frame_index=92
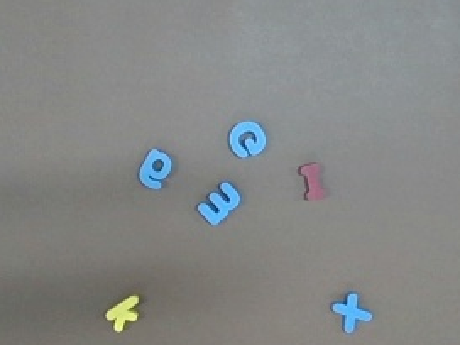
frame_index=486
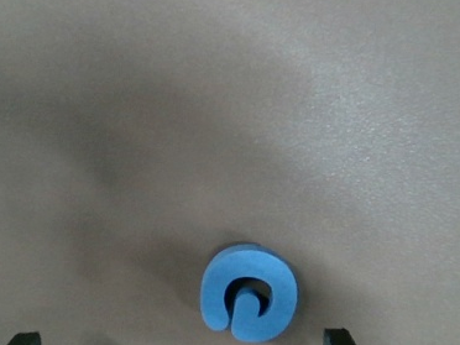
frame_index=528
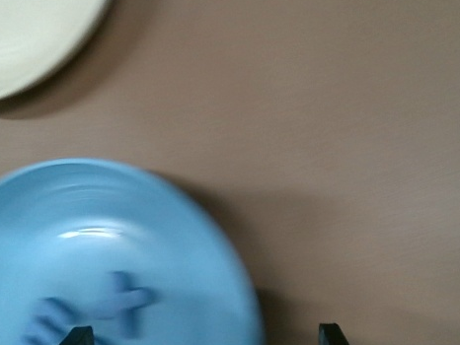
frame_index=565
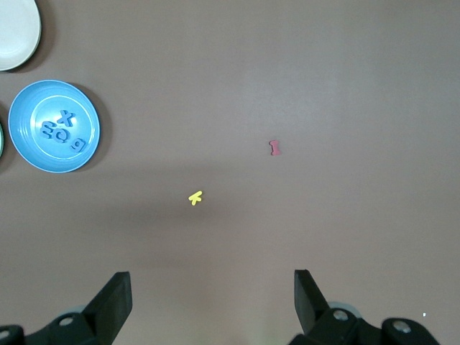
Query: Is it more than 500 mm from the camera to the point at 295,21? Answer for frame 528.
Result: No
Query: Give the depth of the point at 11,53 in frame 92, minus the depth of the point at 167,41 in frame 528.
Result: 347 mm
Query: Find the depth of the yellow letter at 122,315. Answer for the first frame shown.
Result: 588 mm
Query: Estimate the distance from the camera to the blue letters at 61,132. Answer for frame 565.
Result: 611 mm
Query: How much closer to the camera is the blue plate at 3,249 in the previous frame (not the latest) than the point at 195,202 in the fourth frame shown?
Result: 415 mm
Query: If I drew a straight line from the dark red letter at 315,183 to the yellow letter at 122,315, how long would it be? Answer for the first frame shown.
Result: 210 mm
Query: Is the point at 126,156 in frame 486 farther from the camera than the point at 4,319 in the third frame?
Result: No
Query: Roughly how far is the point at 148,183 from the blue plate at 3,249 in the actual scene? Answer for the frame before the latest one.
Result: 99 mm
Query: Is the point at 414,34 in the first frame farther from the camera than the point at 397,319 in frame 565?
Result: Yes
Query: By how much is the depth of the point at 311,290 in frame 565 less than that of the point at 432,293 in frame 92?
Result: 476 mm
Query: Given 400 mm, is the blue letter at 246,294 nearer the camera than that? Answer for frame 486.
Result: Yes
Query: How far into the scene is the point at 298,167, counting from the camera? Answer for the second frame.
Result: 156 mm
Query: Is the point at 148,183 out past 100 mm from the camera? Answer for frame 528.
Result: Yes
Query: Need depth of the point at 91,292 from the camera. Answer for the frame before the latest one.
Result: 216 mm
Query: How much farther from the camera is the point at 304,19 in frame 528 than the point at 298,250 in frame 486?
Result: 51 mm
